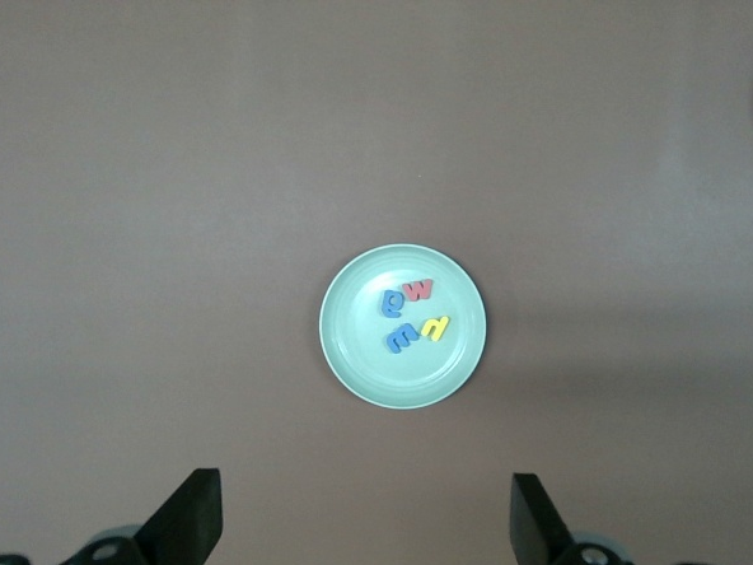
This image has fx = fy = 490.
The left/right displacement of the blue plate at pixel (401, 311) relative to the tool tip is 1.3 cm to the right.
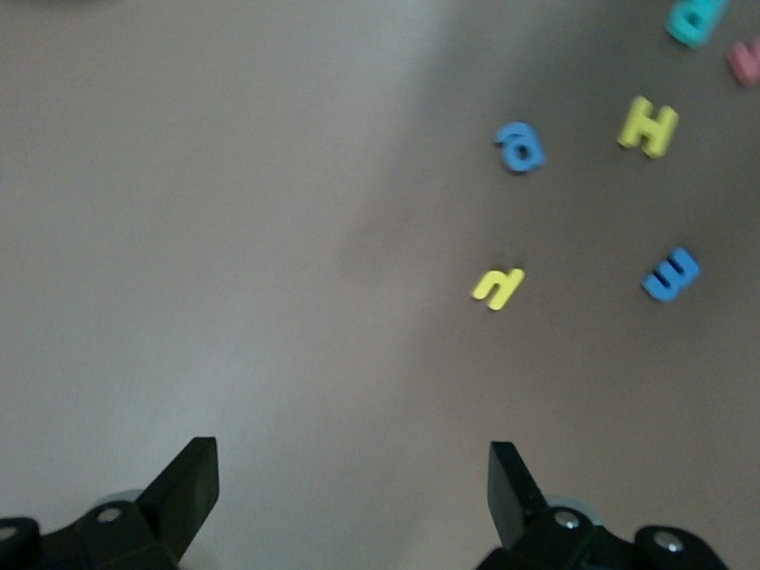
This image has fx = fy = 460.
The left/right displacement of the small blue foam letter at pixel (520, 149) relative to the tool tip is 10.5 cm to the right.
